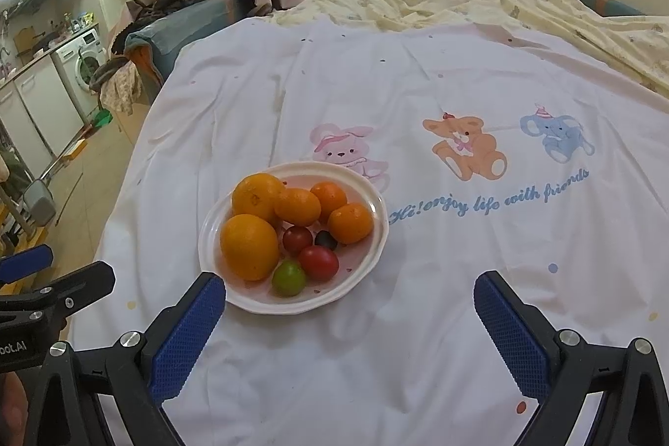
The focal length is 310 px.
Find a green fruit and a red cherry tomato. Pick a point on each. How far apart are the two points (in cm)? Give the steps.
Green fruit: pixel (288, 279), depth ~ 25.7 cm
Red cherry tomato: pixel (318, 261), depth ~ 26.6 cm
Offset in the image plane ~ 3.0 cm
Depth offset = 26.6 - 25.7 = 0.9 cm
Total distance = sqrt(offset in the image plane**2 + depth offset**2) = sqrt(3.0**2 + 0.9**2) = 3.1 cm
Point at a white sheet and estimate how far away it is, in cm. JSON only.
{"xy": [390, 384], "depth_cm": 19.3}
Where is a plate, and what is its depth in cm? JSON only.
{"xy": [256, 297], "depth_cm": 25.9}
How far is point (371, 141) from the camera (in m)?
0.412
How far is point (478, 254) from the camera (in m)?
0.275
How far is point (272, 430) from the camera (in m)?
0.171
